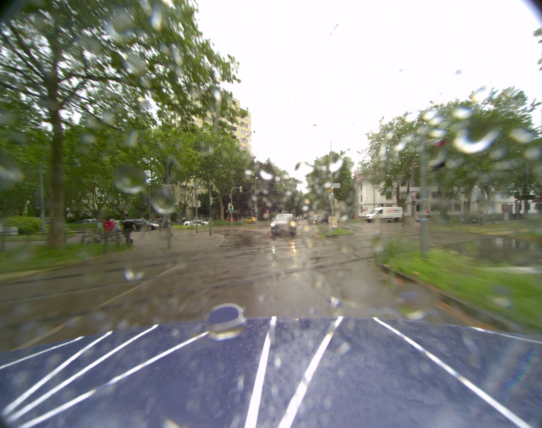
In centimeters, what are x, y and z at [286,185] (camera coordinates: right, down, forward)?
(446, -826, 5628)

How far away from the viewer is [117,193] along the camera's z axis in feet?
126

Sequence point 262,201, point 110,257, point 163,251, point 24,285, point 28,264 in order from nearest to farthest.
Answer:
point 24,285, point 28,264, point 110,257, point 163,251, point 262,201

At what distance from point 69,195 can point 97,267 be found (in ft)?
222

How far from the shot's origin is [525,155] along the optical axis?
20955 millimetres

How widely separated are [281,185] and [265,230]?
124 ft

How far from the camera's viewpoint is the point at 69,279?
5692mm

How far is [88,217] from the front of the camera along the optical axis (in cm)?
7435

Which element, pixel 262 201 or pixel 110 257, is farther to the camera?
pixel 262 201

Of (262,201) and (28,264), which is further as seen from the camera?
(262,201)

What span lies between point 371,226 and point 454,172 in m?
16.3

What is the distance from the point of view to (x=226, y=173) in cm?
3304

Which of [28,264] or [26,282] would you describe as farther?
[28,264]

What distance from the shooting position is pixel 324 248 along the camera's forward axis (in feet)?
28.7

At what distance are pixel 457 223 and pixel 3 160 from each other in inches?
1847

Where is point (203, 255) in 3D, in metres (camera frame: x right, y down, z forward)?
(-2.99, 1.83, 8.82)

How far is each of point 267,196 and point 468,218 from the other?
3816cm

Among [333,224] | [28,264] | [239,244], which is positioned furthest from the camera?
[333,224]

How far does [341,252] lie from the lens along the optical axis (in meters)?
7.82

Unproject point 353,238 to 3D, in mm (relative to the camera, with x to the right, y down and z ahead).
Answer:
(4966, 1493, 11750)

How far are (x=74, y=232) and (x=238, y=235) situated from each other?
9484 millimetres

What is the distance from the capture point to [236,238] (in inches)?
543

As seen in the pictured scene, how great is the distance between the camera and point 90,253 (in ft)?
28.2
